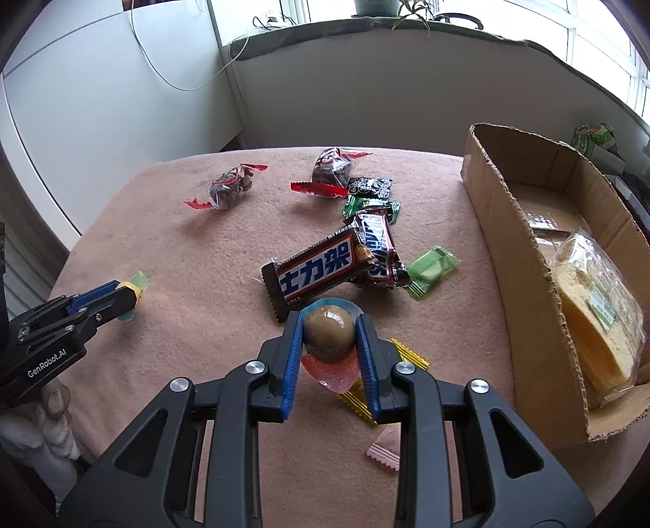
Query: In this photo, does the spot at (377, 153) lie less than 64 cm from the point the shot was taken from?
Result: yes
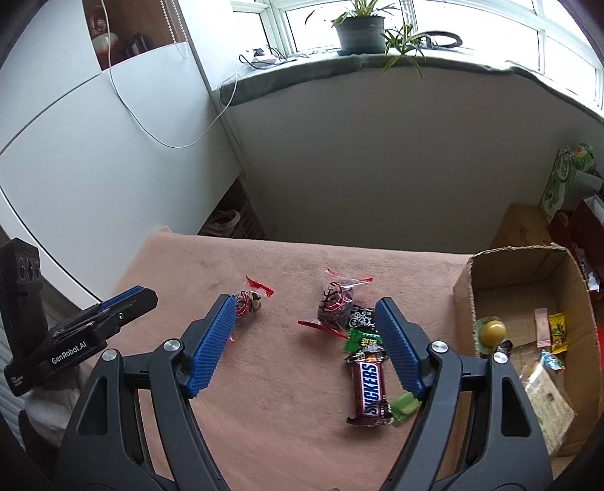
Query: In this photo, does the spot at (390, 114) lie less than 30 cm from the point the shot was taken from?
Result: no
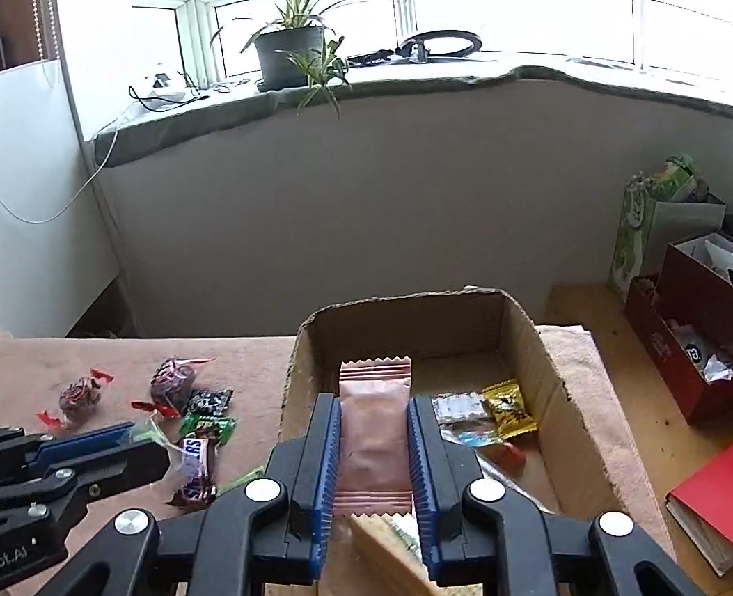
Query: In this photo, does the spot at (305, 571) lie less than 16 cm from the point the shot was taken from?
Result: yes
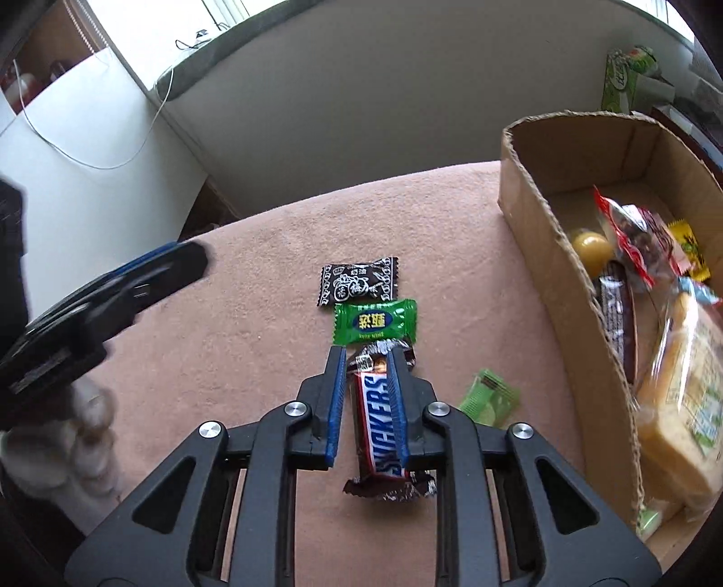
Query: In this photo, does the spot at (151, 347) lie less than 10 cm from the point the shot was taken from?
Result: no
